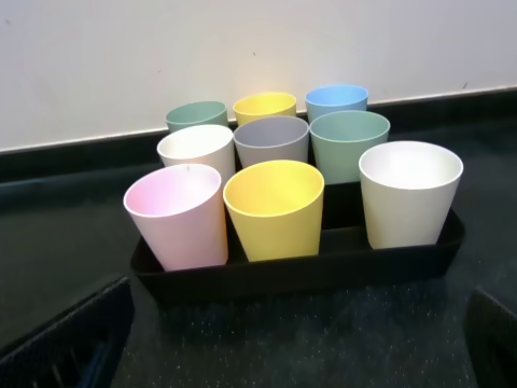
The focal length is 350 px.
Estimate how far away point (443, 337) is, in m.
0.24
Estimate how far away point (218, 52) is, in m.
0.46
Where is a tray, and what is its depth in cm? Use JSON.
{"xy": [298, 274], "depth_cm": 27.7}
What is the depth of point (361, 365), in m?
0.23
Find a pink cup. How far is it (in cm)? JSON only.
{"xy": [175, 217], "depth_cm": 24.7}
